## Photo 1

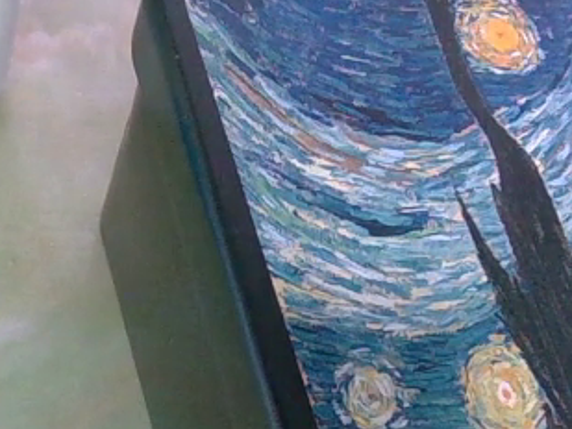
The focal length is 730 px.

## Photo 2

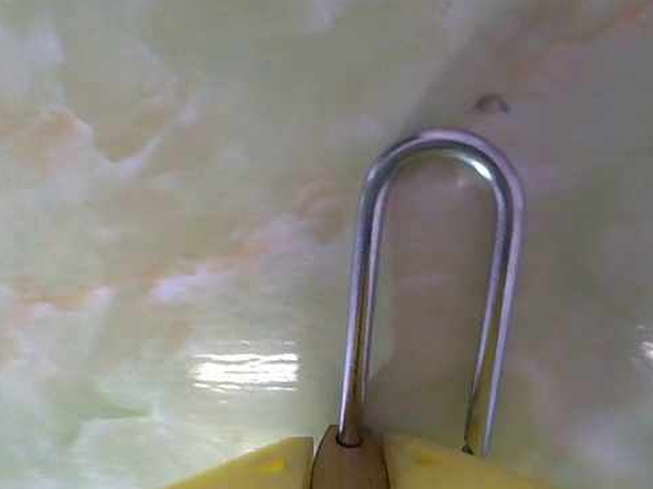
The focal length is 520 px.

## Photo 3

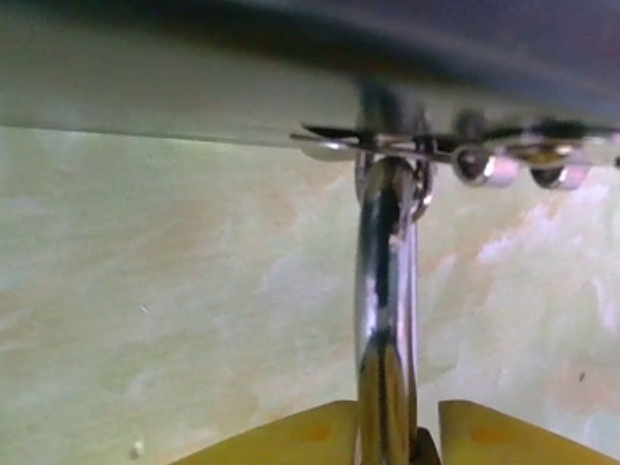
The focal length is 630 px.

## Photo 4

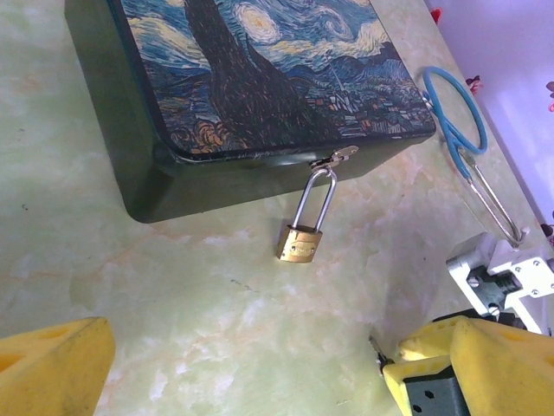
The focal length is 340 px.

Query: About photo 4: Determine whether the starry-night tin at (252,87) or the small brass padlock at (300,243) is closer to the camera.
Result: starry-night tin
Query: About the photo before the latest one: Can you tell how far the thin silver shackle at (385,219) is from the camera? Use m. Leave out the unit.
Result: 0.065
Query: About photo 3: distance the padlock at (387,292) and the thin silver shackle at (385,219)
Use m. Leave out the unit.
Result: 0.007
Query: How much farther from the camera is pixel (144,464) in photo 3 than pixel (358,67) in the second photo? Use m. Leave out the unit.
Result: 0.034
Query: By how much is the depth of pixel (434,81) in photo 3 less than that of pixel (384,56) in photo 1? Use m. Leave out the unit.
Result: 0.082
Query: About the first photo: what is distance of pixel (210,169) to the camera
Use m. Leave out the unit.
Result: 0.102
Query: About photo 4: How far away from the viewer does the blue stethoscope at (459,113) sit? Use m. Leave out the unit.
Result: 0.552
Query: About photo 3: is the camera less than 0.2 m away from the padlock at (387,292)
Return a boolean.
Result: true
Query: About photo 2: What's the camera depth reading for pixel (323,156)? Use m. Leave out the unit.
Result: 0.082
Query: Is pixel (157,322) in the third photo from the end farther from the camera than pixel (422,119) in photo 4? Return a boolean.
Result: false
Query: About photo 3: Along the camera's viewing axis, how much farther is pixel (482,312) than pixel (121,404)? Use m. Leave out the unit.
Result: 0.058
